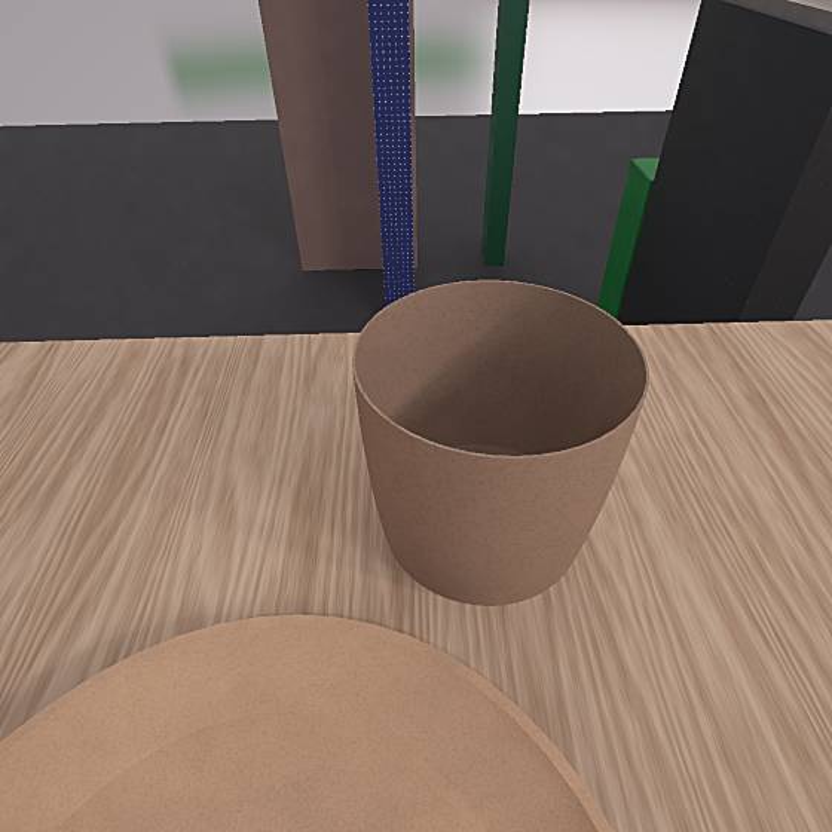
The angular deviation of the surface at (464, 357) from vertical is 3 degrees.
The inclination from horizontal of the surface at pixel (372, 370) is 89 degrees.
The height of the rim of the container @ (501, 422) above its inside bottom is 10 cm.
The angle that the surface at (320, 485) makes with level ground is 0 degrees.
